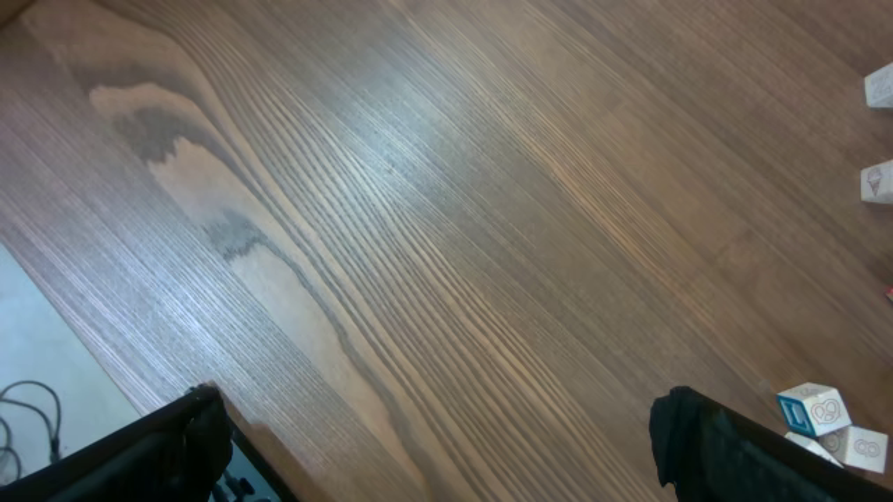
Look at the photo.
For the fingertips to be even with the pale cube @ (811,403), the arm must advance 199 mm.
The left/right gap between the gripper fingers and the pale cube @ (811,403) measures 291 mm right.
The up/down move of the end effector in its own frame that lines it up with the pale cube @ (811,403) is 194 mm down.
